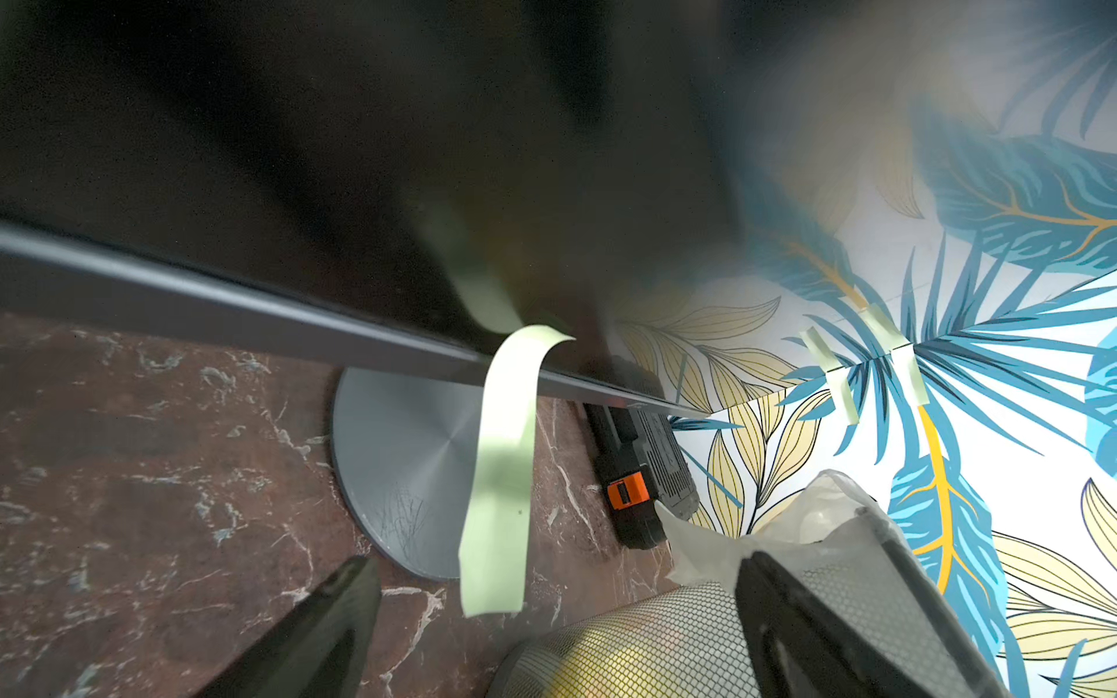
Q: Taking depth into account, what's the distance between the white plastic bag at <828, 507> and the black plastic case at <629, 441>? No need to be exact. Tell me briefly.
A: Estimated: 0.35 meters.
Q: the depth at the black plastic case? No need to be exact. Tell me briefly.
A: Roughly 0.57 meters from the viewpoint.
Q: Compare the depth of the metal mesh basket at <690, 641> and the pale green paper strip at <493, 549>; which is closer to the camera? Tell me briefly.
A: It looks like the pale green paper strip is nearer.
